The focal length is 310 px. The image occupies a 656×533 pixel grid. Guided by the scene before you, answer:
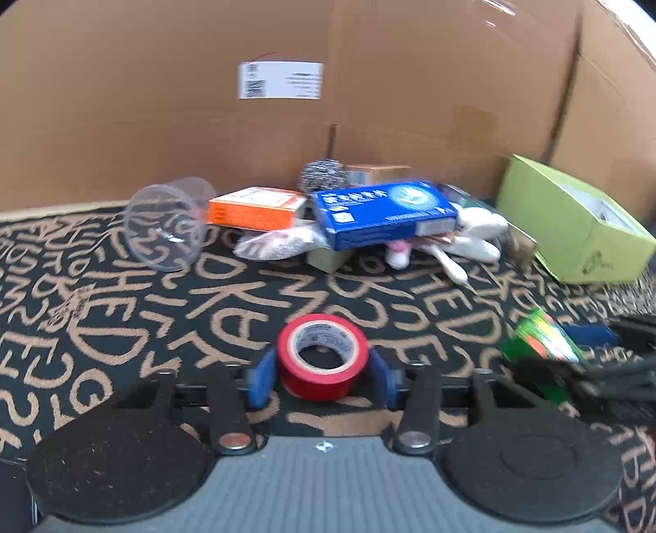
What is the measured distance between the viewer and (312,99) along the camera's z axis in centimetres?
27.4

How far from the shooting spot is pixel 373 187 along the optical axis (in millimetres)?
248

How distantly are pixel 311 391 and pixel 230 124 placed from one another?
0.269 meters

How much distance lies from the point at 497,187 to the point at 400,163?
0.163 meters

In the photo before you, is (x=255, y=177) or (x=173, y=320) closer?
(x=173, y=320)

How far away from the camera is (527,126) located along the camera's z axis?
31.5 cm

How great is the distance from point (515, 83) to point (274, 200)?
34.2cm

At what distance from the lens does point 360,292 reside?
22.3 cm

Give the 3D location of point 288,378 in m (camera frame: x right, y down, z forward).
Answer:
(-0.018, 0.049, 0.142)

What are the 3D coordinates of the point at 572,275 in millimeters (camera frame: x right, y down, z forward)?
(282, -3, 261)

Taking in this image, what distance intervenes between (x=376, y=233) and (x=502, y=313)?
0.128m

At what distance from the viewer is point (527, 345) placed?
0.526 ft

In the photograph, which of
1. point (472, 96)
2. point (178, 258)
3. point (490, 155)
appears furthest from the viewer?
point (490, 155)

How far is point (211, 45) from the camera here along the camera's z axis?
0.715ft

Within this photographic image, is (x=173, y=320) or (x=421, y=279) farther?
(x=421, y=279)

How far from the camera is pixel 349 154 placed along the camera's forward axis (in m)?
0.320

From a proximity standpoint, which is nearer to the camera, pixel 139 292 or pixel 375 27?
pixel 139 292

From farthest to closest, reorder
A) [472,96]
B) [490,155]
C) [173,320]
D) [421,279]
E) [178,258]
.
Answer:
[490,155] → [472,96] → [421,279] → [178,258] → [173,320]

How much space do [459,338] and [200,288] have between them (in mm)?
185

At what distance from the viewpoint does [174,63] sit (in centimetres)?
22.0

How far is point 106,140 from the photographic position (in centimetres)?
25.1

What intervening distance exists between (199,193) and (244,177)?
0.360ft

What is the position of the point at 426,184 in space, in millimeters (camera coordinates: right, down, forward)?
(92, -84, 255)
